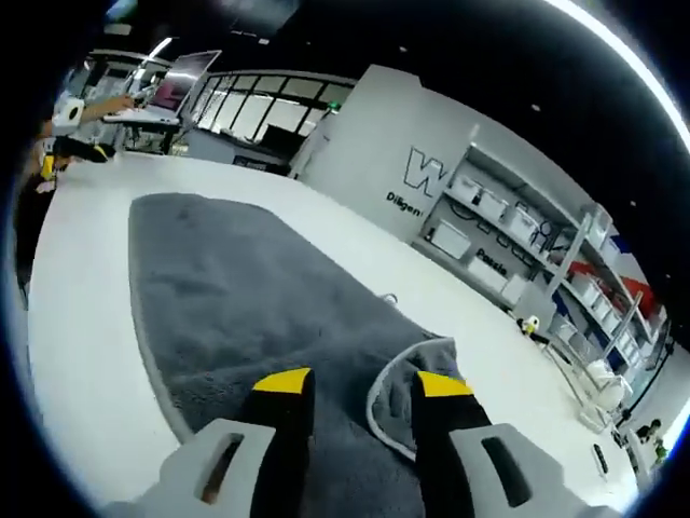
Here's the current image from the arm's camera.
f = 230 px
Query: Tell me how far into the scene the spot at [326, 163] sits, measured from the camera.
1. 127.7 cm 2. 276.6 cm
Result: 2. 276.6 cm
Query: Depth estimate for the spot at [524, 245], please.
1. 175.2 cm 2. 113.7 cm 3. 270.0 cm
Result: 1. 175.2 cm
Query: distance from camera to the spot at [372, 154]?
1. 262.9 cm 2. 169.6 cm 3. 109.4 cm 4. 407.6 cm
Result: 1. 262.9 cm
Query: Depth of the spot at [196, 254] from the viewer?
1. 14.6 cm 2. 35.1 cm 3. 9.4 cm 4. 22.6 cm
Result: 4. 22.6 cm
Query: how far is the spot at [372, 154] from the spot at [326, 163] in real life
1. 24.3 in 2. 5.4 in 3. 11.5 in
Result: 1. 24.3 in
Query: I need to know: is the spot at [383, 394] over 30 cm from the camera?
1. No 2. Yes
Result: 1. No
